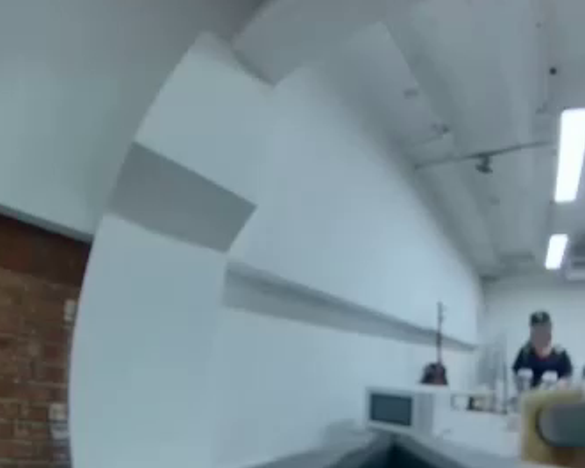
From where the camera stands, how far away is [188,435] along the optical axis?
684mm

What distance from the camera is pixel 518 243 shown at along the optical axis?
10.947 ft

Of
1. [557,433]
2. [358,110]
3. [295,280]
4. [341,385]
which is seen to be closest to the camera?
[557,433]

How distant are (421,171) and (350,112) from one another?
3.737 ft

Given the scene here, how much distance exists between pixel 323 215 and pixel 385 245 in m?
0.616

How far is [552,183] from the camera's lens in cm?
218.1

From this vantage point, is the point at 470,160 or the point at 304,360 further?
the point at 470,160

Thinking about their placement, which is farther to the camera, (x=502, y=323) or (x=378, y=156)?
(x=502, y=323)

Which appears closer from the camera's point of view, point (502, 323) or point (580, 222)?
point (580, 222)

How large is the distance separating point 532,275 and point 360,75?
15.069ft

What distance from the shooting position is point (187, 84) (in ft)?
2.647

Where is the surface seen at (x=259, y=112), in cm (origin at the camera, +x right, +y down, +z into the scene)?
(-12.8, -42.7, 98.5)

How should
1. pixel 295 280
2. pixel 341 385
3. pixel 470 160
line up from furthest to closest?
pixel 470 160, pixel 341 385, pixel 295 280

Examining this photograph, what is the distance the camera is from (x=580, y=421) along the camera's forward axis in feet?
0.174

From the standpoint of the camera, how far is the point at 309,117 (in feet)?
4.834

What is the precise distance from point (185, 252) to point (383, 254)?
1273 millimetres

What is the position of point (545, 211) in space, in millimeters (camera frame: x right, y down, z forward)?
(3215, -510, 2560)

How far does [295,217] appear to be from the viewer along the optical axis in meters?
1.247

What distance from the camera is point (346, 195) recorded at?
1.568 metres

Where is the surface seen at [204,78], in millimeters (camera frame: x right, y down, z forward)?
(-290, -482, 851)

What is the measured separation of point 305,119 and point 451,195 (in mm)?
2110

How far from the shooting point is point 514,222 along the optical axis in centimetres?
295.9

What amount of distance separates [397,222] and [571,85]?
187.2cm
